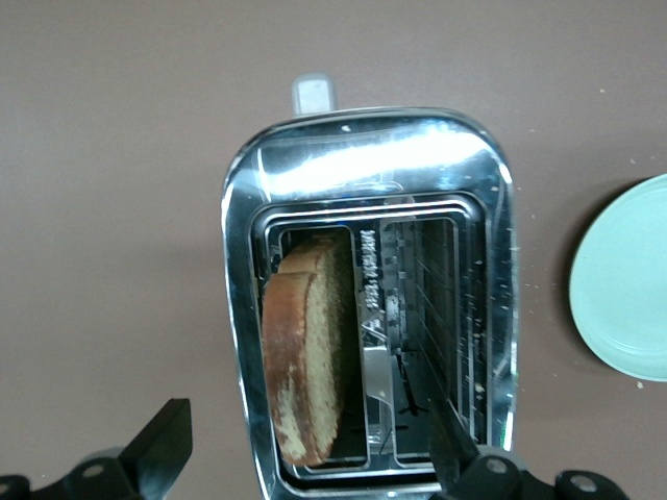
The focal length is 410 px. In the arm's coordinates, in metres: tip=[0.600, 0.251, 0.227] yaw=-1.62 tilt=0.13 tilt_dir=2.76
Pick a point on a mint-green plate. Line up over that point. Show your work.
Mint-green plate: pixel (625, 281)
Spot straight below the gripper: (315, 386)
Error right in the image ≈ 0.276 m
Error up in the image ≈ -0.016 m (measured in the arm's xy plane; from this camera angle, the point appears above the landing spot)
Image right, in the arm's axes = (cos(yaw), sin(yaw)) = (cos(-1.62), sin(-1.62)) = (-0.049, -0.999)
Image up, in the arm's axes = (-sin(yaw), cos(yaw)) = (0.999, -0.049)
Move = error right × image right + error up × image up = 0.276 × (-0.049, -0.999) + (-0.016) × (0.999, -0.049) = (-0.030, -0.275) m
New position = tip + move = (0.600, 0.251) + (-0.030, -0.275) = (0.570, -0.024) m
Length of the move = √((-0.030)² + (-0.275)²) = 0.277 m
Lined up already (within 0.02 m)? 0.277 ≥ 0.02, so no
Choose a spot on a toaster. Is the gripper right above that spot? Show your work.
Toaster: pixel (366, 168)
Spot straight below the gripper: (315, 386)
Error right in the image ≈ 0.024 m
Error up in the image ≈ 0.095 m
Image right, in the arm's axes = (cos(yaw), sin(yaw)) = (cos(-1.62), sin(-1.62)) = (-0.049, -0.999)
Image up, in the arm's axes = (-sin(yaw), cos(yaw)) = (0.999, -0.049)
Move = error right × image right + error up × image up = 0.024 × (-0.049, -0.999) + 0.095 × (0.999, -0.049) = (0.094, -0.029) m
New position = tip + move = (0.600, 0.251) + (0.094, -0.029) = (0.694, 0.222) m
Length of the move = √(0.094² + (-0.029)²) = 0.098 m
Lined up (within 0.02 m)? 0.098 ≥ 0.02, so no
